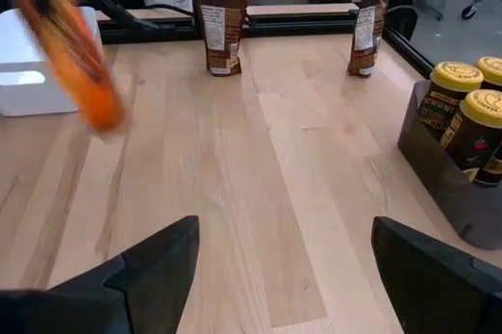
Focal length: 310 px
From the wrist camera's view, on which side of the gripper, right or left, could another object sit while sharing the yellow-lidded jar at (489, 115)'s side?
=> right
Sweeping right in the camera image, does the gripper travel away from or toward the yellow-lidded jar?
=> toward
